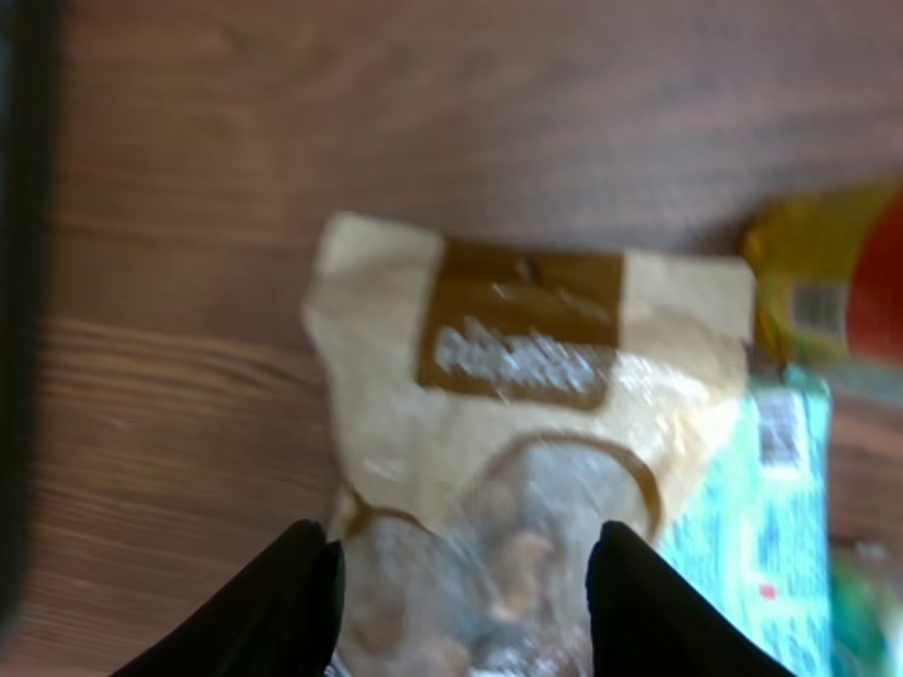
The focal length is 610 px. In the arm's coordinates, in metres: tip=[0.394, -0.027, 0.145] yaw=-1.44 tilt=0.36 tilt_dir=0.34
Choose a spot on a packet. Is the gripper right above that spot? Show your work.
Packet: pixel (538, 377)
Going straight down, the gripper lands at: (469, 402)
Gap right in the picture ≈ 0.023 m
Gap up in the picture ≈ 0.008 m
Picture right, in the arm's axes = (cos(yaw), sin(yaw)) = (cos(-1.44), sin(-1.44)) = (0.130, -0.991)
Picture up, in the arm's axes = (-sin(yaw), cos(yaw)) = (0.991, 0.130)
Move = gap right * picture right + gap up * picture up = 0.023 * (0.130, -0.991) + 0.008 * (0.991, 0.130) = (0.011, -0.022) m
New position = tip + move = (0.394, -0.027) + (0.011, -0.022) = (0.405, -0.049) m
Length of the move = sqrt(0.011^2 + (-0.022)^2) = 0.025 m
Lined up (within 0.02 m)? 0.025 >= 0.02, so no
